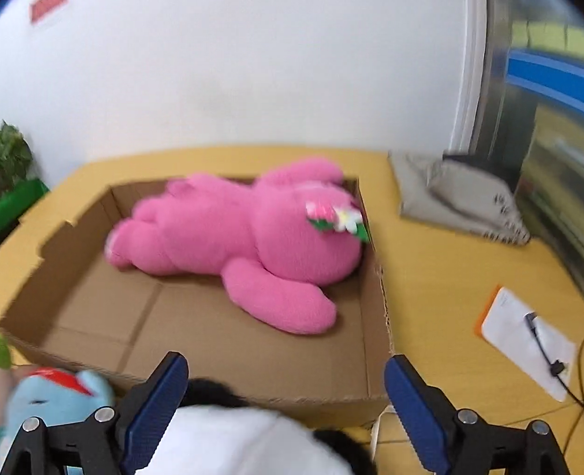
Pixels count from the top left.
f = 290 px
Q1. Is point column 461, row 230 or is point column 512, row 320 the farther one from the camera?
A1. Point column 461, row 230, I'd say.

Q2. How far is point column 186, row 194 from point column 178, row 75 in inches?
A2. Estimated: 24.5 inches.

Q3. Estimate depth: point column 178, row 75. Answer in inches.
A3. Somewhere near 28.7 inches.

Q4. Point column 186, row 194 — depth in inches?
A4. It's 13.6 inches away.

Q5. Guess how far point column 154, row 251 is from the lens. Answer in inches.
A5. Maybe 13.6 inches.

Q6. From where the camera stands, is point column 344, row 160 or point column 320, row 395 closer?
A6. Should be point column 320, row 395.

